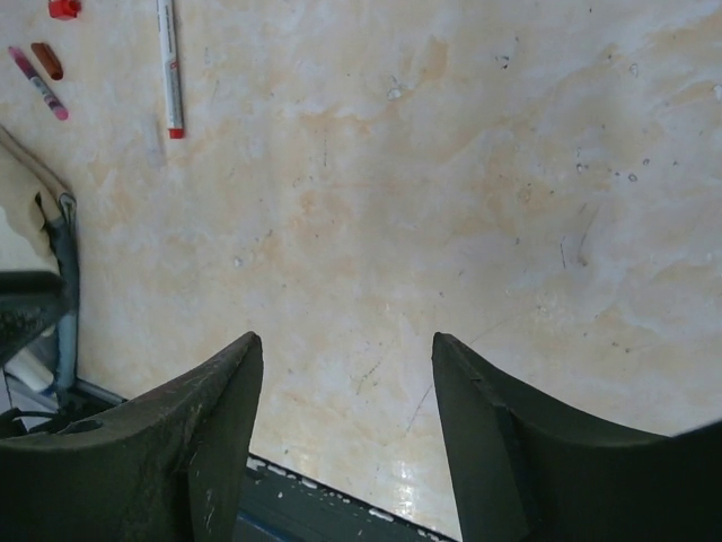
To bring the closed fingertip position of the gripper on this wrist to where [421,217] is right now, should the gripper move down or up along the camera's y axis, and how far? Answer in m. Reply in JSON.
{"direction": "up", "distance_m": 0.051}

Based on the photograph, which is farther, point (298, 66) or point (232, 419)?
point (298, 66)

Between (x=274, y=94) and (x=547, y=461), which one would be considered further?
(x=274, y=94)

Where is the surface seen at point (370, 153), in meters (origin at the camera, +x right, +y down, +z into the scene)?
(0.005, -0.069, 0.249)

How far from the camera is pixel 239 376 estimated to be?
0.114 meters

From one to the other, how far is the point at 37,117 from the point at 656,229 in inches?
22.19

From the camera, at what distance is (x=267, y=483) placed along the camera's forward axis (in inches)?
14.33

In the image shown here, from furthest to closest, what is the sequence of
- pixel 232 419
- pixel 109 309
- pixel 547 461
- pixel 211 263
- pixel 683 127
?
pixel 109 309
pixel 211 263
pixel 683 127
pixel 232 419
pixel 547 461

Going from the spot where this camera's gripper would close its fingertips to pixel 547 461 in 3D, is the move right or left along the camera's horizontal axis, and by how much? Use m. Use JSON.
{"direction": "right", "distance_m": 0.030}

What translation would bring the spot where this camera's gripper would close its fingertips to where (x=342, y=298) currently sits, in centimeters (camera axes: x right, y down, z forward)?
(-0.8, -0.5, 13.4)

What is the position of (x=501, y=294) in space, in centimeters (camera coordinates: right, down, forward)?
(7.1, 1.0, 22.4)

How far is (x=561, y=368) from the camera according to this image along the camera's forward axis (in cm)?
21.5

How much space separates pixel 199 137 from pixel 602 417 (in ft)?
1.030

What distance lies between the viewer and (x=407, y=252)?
0.249 m

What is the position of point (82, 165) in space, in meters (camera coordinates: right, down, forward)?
(-0.274, -0.108, 0.432)

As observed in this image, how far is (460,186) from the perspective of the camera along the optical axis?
22.4cm

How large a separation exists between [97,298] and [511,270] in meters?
0.438

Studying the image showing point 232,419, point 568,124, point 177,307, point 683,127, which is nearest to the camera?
point 232,419

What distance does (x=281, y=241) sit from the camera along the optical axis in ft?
0.990

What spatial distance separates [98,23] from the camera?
14.54 inches

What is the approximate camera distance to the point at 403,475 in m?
0.284

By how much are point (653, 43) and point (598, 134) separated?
3.7 cm

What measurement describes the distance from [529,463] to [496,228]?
6.48 inches

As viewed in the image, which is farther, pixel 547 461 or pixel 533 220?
pixel 533 220

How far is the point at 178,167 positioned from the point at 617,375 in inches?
12.90

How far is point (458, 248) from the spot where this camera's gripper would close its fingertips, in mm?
105

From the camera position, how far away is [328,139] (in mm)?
263
